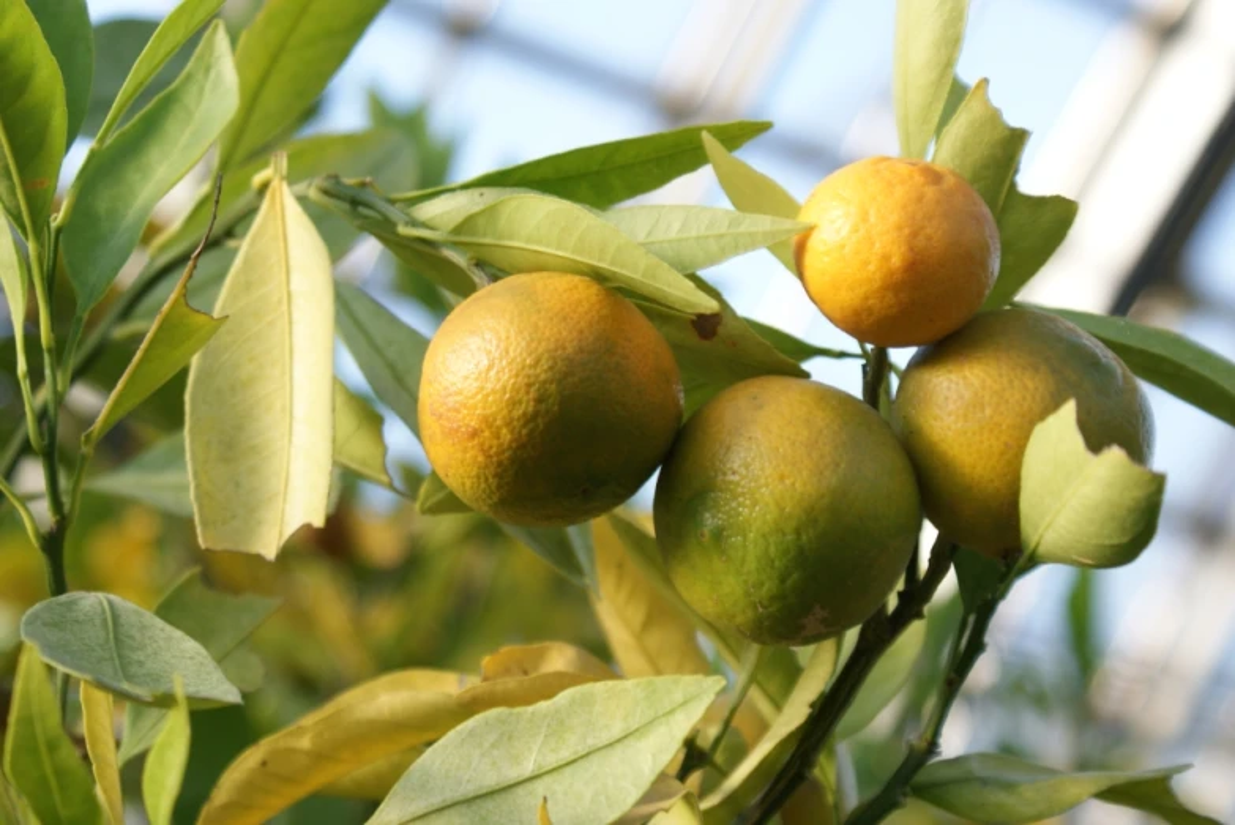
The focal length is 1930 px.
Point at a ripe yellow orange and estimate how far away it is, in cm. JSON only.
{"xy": [787, 511], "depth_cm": 29.0}
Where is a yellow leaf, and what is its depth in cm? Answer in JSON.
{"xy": [267, 388], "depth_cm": 31.3}
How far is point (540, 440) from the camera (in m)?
0.293
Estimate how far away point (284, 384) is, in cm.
31.3
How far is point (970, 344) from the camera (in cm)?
30.5
